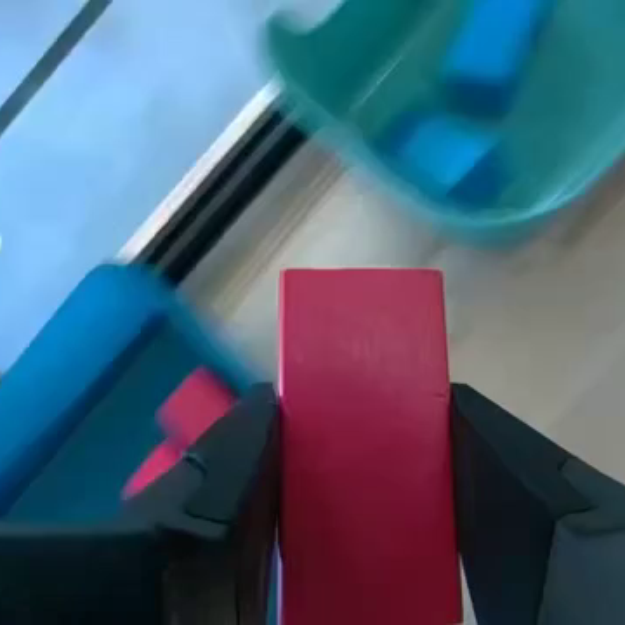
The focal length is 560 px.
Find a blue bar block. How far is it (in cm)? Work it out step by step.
Pixel: (493, 44)
Endpoints: (457, 35), (524, 62)
Apparent size = sqrt((524 - 457)^2 + (62 - 35)^2) = 72 px
True size ≈ 3.2 cm
Distance from the camera = focal length * true size / apparent size = 560 * 3.2 / 72 = 24.9 cm
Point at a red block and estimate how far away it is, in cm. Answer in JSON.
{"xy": [367, 485], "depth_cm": 9.0}
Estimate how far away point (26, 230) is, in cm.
121.5
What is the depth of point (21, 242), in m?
1.215
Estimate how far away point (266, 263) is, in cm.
29.2
